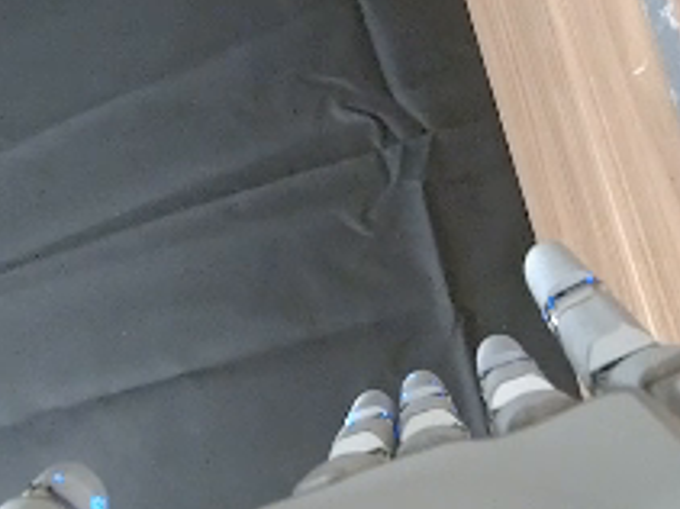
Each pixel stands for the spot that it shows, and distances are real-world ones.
Pixel (53, 169) and pixel (459, 333) are 29.9 cm apart.
Judging by eye, pixel (459, 333) is 45.5 cm from the camera.
Along the camera's viewing axis, pixel (204, 391) is 45.5 cm out.
Relative to the camera, pixel (146, 14) sits at a depth of 51.6 cm.
The photo places pixel (220, 8) at a depth of 51.0 cm.
The depth gap between pixel (584, 252) and the farther pixel (14, 111) is 10.7 cm.
From the lens, pixel (53, 169) is about 49.9 cm away.
